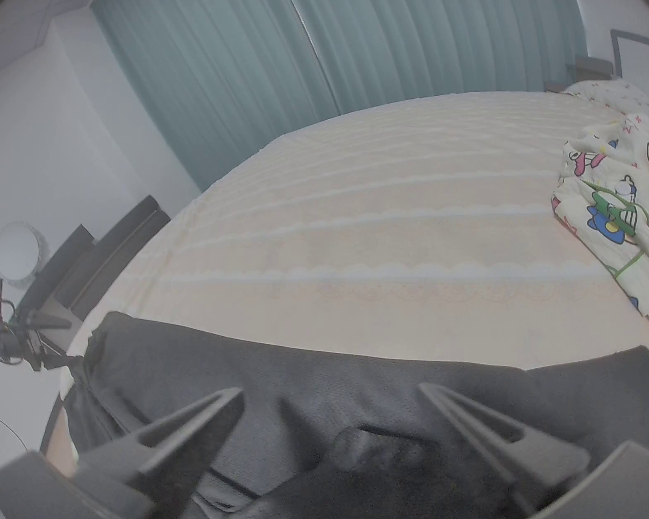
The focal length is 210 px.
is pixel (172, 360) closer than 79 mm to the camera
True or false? false
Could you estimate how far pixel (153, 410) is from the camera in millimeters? About 116 mm from the camera.
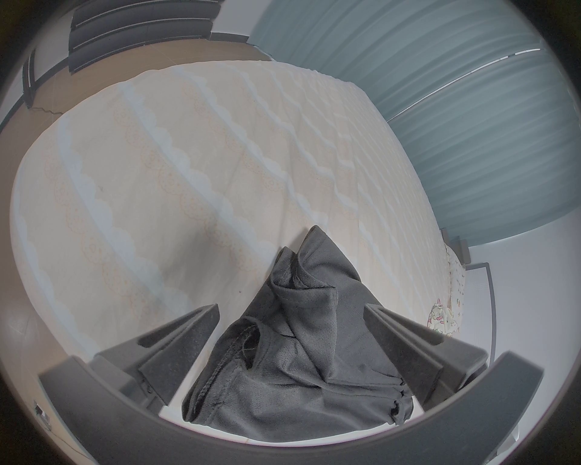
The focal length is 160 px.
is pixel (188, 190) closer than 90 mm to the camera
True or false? false
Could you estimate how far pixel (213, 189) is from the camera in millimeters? About 127 mm from the camera.
